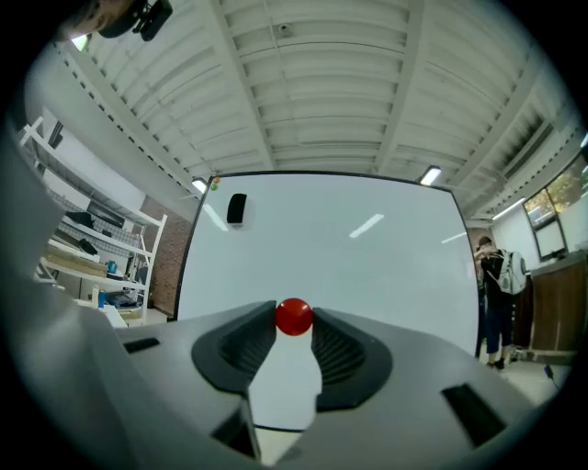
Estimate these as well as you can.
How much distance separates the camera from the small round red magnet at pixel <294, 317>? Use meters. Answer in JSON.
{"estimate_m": 0.10}
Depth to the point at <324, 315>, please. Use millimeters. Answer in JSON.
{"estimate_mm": 90}
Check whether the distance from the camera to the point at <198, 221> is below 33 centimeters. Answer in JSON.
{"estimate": false}
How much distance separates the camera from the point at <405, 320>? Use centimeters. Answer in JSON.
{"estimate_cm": 30}
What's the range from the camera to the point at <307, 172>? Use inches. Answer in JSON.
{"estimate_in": 20}
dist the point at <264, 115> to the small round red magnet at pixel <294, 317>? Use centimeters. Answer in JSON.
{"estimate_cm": 182}
